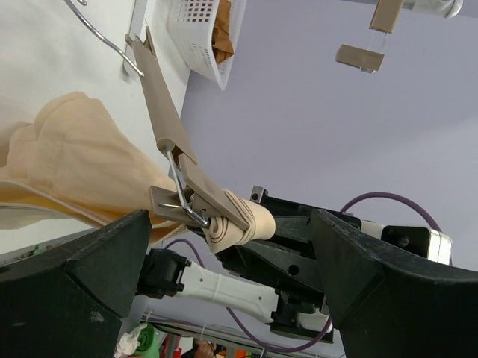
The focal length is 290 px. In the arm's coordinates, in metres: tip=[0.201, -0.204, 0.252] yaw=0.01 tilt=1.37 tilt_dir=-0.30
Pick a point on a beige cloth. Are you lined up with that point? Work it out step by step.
Beige cloth: at (73, 167)
Spot straight below the gripper: (200, 209)
Error right in the picture ≈ 0.014 m (measured parallel to the ground, though from here the point appears left of the landing spot)
Error up in the picture ≈ -0.016 m (measured parallel to the ground, though from here the point appears above the landing spot)
Picture right, in the arm's axes = (cos(yaw), sin(yaw)) = (cos(0.01), sin(0.01)) = (1.000, 0.010)
Picture up, in the arm's axes = (-sin(yaw), cos(yaw)) = (-0.010, 1.000)
Move = error right × picture right + error up × picture up = 0.014 × (1.000, 0.010) + (-0.016) × (-0.010, 1.000) = (0.014, -0.016) m
New position = tip + move = (0.201, -0.204) + (0.014, -0.016) = (0.215, -0.220) m
Distance to move = √(0.014² + (-0.016)²) = 0.021 m
Lined up (within 0.02 m)? 0.021 ≥ 0.02, so no
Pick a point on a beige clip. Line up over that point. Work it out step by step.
Beige clip: at (366, 60)
Spot straight below the gripper: (200, 209)
Error right in the picture ≈ 0.265 m
Error up in the picture ≈ -0.137 m (measured parallel to the ground, though from here the point appears above the landing spot)
Picture right, in the arm's axes = (cos(yaw), sin(yaw)) = (cos(0.01), sin(0.01)) = (1.000, 0.010)
Picture up, in the arm's axes = (-sin(yaw), cos(yaw)) = (-0.010, 1.000)
Move = error right × picture right + error up × picture up = 0.265 × (1.000, 0.010) + (-0.137) × (-0.010, 1.000) = (0.266, -0.134) m
New position = tip + move = (0.201, -0.204) + (0.266, -0.134) = (0.467, -0.338) m
Distance to move = √(0.266² + (-0.134)²) = 0.298 m
Already lined up (within 0.02 m)? 0.298 ≥ 0.02, so no
